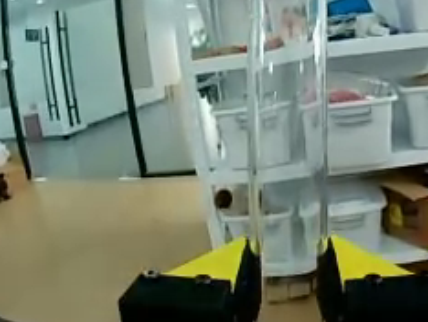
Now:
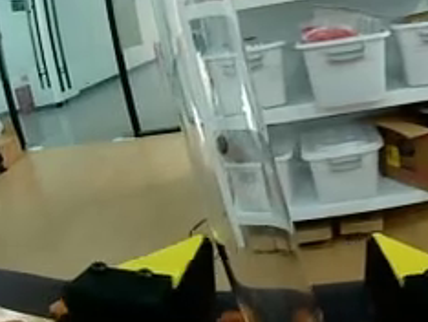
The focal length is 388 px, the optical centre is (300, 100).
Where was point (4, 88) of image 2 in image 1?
[13, 116]
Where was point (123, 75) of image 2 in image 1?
[132, 113]
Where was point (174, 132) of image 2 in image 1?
[182, 175]
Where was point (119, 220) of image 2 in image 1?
[121, 260]
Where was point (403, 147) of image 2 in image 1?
[406, 207]
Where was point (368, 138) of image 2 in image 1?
[372, 197]
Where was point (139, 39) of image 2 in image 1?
[150, 79]
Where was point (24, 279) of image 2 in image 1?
out of view
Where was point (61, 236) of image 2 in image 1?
[62, 271]
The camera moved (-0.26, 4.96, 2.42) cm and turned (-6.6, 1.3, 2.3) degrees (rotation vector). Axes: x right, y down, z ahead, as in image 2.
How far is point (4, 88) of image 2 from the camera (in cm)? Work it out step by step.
Match in image 1: (13, 116)
Lens distortion: too large to triangulate
Depth: about 342.7 cm
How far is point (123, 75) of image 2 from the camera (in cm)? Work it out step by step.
Match in image 1: (132, 113)
Lens distortion: too large to triangulate
Depth: about 329.6 cm
